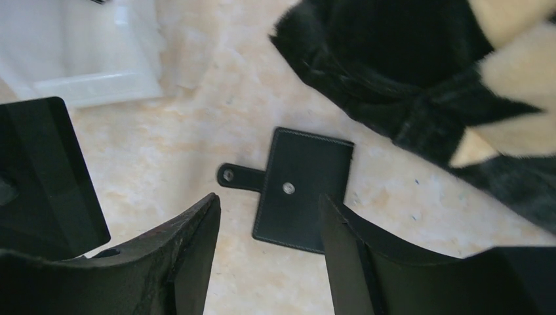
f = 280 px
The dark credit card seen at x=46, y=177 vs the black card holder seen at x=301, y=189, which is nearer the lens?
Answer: The dark credit card sits closer.
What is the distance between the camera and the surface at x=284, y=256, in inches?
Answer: Approximately 10.7 in.
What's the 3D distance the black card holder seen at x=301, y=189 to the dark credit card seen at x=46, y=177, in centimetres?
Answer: approx 17.9 cm
